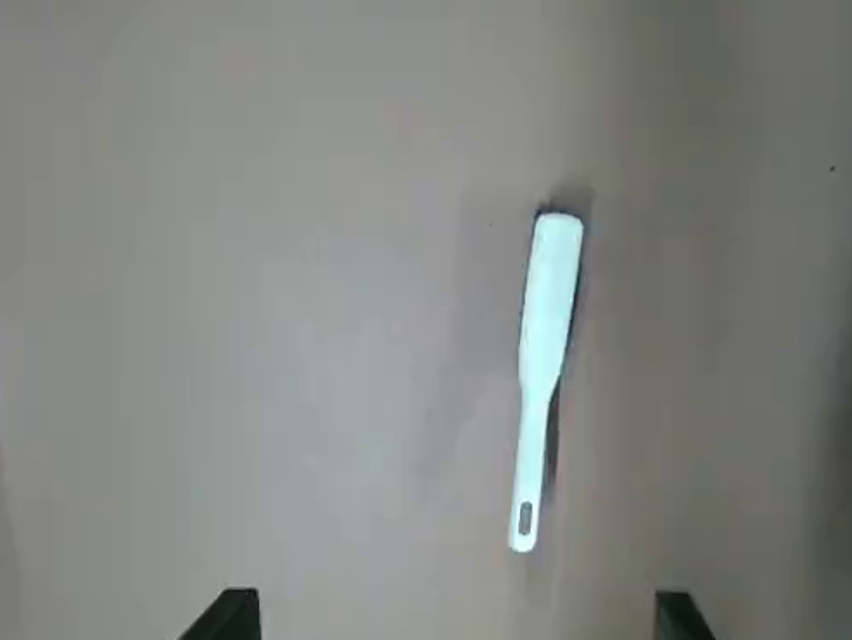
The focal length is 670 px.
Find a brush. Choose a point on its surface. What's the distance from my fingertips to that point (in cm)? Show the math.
Where the fingertips would meet: at (461, 602), depth ≈ 15.6 cm
Brush: at (557, 232), depth ≈ 52.6 cm
Forward = object depth − fingertip depth = 52.6 − 15.6 = 37.0 cm
Right of the fingertips ≈ 5.5 cm
Down from the fingertips ≈ -17.0 cm
Distance = √(forward² + right² + down²) = √(37.0² + 5.5² + (-17.0)²) = 41.1 cm
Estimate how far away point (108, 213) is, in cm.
57.1
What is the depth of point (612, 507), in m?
0.633
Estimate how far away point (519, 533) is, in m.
0.548
